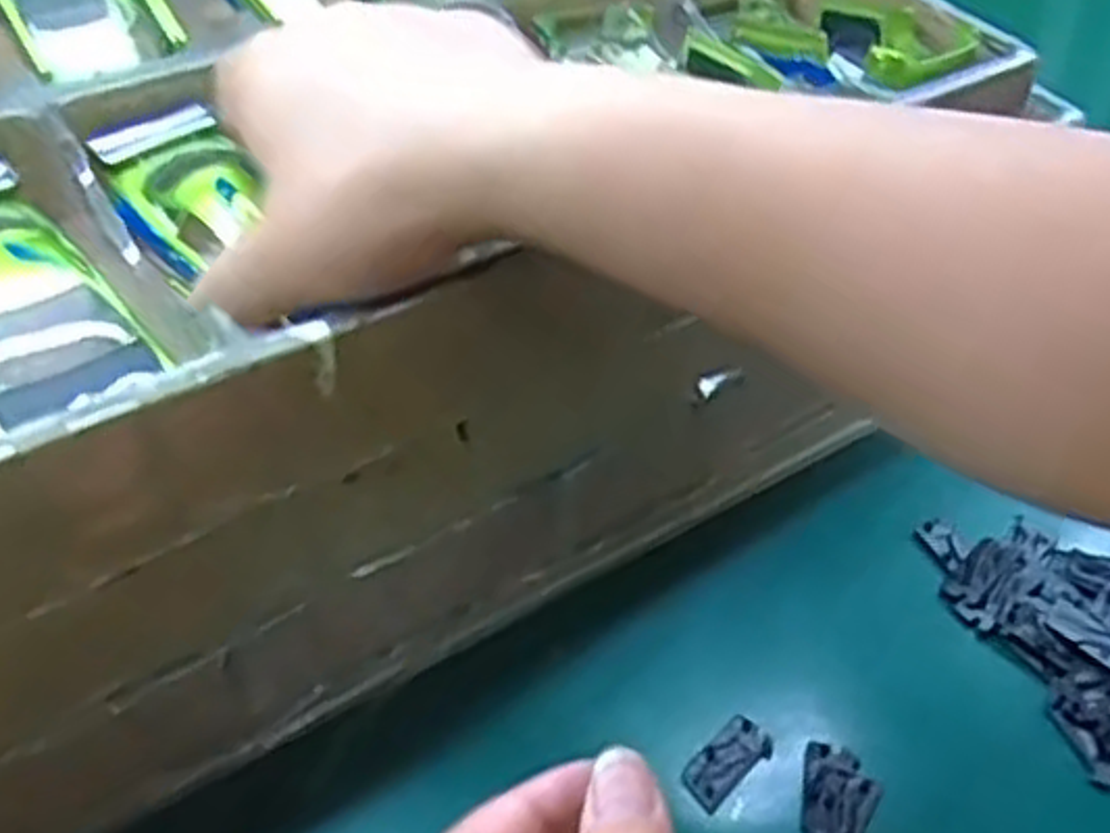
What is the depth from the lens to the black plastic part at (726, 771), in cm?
43.7
